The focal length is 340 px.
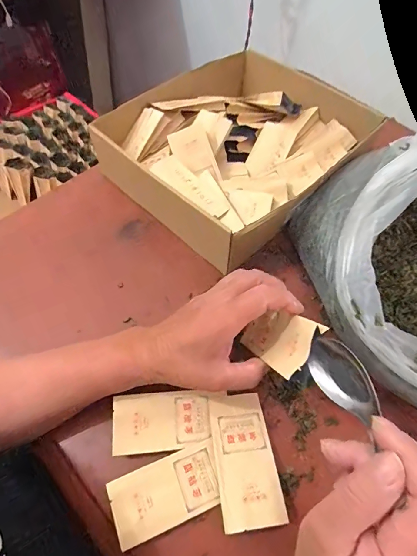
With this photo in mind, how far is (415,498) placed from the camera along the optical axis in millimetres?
169

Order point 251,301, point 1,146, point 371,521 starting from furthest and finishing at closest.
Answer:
point 1,146 → point 251,301 → point 371,521

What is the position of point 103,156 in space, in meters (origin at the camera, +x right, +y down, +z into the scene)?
(-0.145, -0.168, 0.476)

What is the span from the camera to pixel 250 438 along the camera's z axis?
1.055 ft

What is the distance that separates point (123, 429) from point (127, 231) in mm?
254

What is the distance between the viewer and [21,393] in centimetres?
30.1

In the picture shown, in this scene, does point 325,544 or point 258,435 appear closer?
point 325,544

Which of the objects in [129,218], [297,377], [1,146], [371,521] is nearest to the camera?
[371,521]

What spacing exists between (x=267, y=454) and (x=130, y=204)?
1.154ft

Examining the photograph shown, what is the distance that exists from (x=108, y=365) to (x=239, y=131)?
1.307ft

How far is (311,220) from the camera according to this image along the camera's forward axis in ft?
1.38

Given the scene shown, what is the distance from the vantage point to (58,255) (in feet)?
1.50

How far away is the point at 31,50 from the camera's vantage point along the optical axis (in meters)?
0.84

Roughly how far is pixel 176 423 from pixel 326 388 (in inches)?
5.86

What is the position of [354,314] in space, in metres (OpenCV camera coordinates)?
(0.124, 0.031, 0.292)

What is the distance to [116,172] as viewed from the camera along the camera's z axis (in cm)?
50.7

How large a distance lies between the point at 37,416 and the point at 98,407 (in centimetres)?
6.0

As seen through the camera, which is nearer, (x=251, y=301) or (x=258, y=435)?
(x=251, y=301)

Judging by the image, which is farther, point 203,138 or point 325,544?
point 203,138

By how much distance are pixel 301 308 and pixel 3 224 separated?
417mm

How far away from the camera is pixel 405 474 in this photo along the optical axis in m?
0.18

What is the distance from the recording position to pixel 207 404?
33.9 cm

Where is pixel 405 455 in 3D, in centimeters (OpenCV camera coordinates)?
(10.3, 9.3, 18.0)
